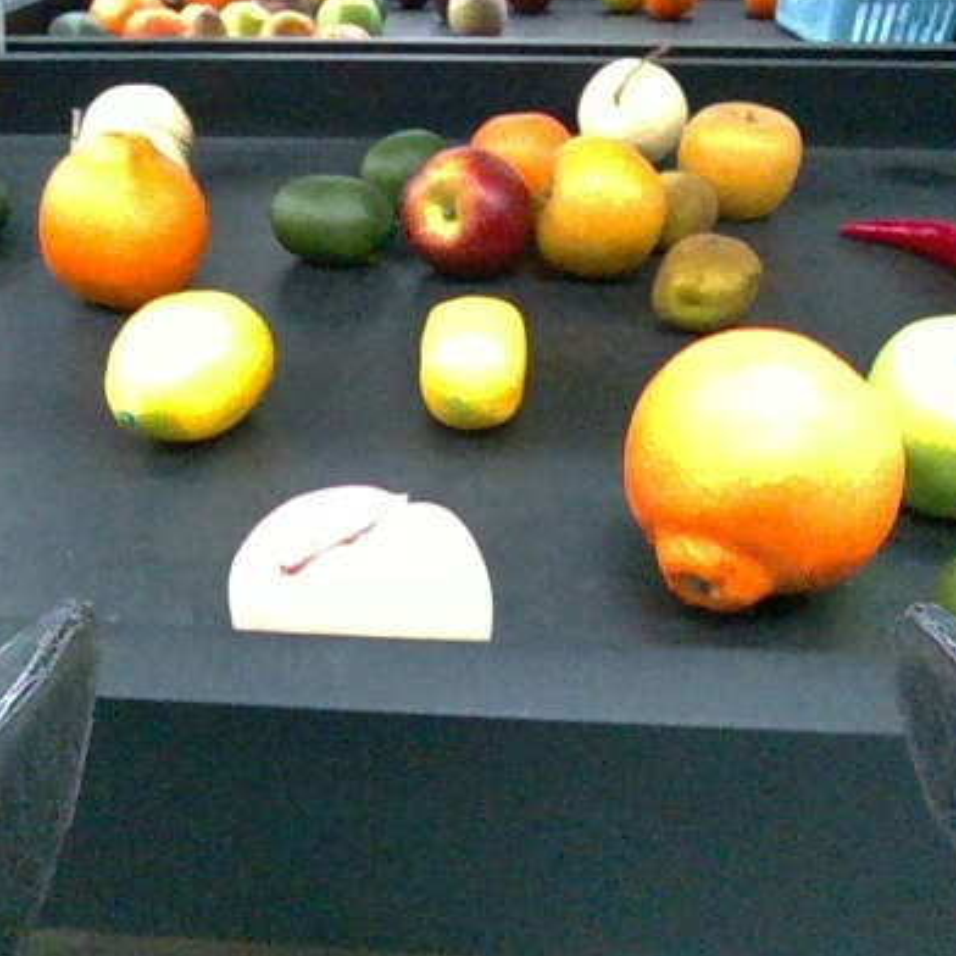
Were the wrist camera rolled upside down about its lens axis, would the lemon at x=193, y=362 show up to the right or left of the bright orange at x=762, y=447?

right

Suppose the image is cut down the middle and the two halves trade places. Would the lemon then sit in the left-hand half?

no

